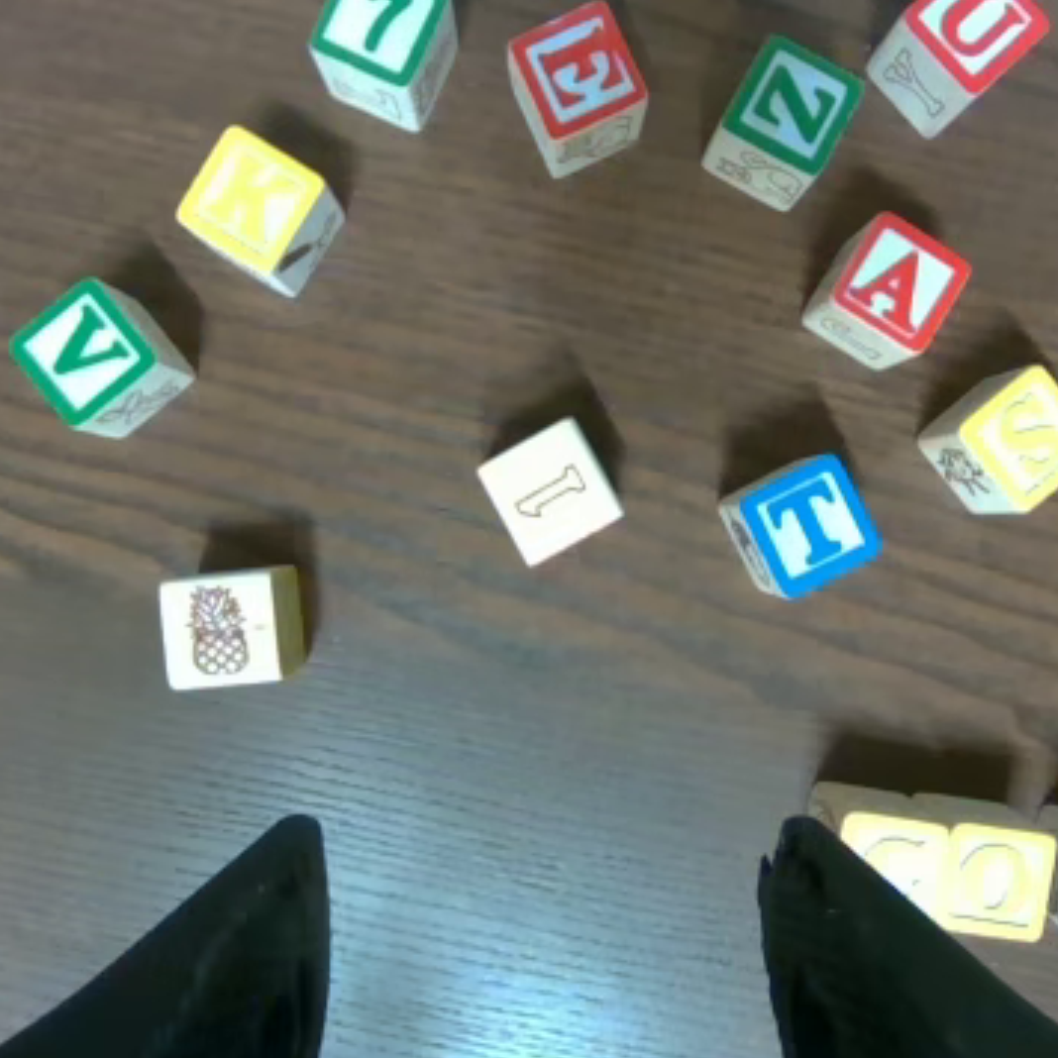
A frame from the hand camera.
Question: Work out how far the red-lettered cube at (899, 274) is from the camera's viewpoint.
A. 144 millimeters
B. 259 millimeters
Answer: B

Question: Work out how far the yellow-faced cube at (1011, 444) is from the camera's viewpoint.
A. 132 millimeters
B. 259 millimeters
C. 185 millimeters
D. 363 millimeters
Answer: B

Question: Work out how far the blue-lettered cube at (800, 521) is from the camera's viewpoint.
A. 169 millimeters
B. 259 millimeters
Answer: B

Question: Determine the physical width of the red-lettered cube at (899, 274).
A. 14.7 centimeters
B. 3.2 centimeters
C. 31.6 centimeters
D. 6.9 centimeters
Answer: B

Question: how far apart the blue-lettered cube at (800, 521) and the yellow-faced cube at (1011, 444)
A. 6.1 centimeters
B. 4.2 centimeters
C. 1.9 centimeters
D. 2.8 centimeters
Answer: A

